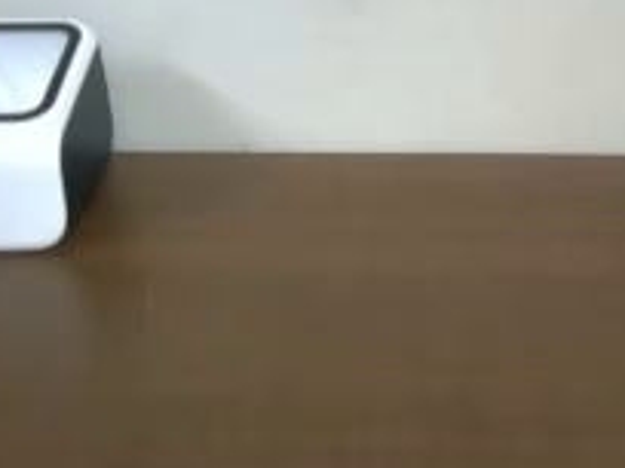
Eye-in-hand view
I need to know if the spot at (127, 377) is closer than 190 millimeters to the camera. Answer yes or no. no
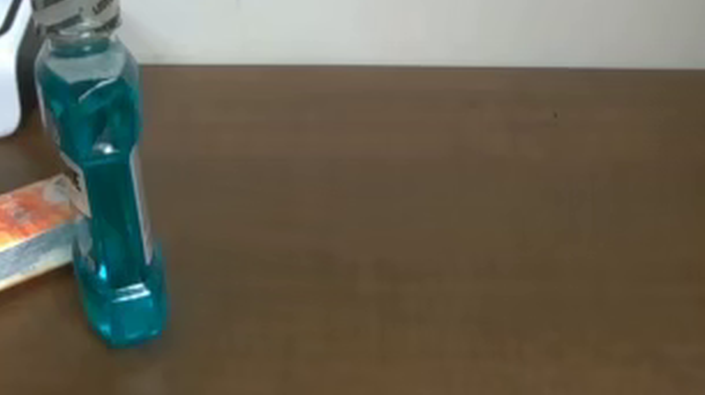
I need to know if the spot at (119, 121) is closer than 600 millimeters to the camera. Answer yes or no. yes
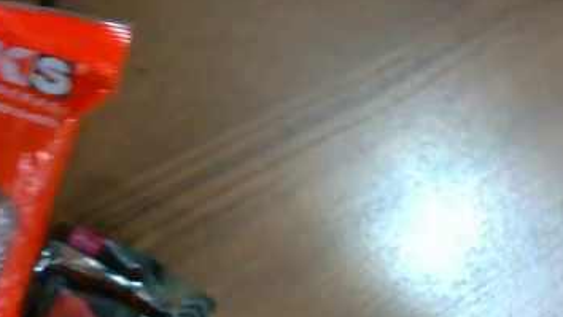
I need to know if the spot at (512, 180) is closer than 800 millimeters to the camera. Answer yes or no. yes
